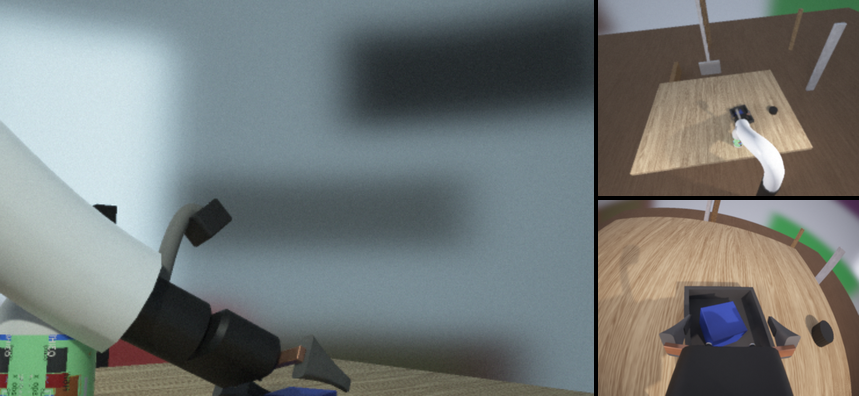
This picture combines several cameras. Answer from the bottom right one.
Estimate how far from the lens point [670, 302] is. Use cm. 19.2 centimeters.
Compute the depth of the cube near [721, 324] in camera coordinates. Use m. It's 0.139 meters away.
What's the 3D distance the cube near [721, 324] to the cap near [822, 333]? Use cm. They're about 21.9 centimeters apart.
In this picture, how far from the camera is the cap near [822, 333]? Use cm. That's 19.5 centimeters.
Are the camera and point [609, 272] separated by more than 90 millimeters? Yes
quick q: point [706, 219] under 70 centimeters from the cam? No
